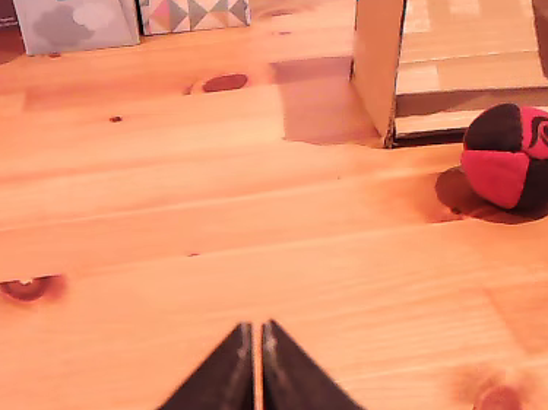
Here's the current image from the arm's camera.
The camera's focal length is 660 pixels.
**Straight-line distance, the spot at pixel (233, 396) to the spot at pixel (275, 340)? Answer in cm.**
~2.5 cm

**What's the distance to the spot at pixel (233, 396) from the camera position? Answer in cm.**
9.6 cm.

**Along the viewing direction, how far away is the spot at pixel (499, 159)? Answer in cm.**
I'd estimate 36.1 cm.

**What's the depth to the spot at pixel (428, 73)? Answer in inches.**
Maybe 18.3 in.

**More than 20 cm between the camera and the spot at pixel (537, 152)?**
yes

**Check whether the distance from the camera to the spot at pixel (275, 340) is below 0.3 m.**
yes

